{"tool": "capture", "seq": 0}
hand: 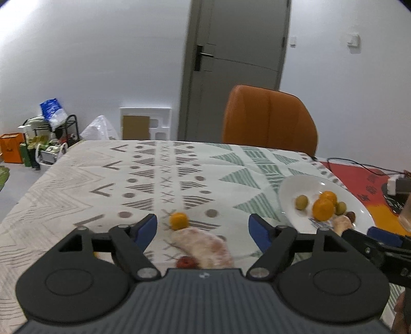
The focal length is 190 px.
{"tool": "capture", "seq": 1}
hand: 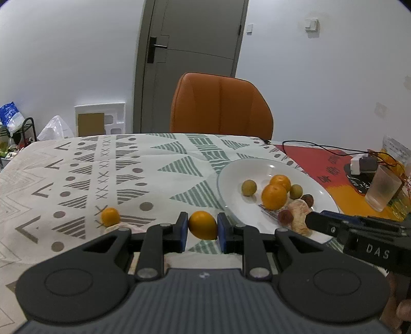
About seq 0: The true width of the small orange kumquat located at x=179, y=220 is three centimetres.
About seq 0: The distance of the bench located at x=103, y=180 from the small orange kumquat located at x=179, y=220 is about eighteen centimetres.
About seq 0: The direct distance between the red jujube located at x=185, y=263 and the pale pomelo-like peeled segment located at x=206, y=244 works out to four centimetres.
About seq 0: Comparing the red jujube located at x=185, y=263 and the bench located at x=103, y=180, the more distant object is the bench.
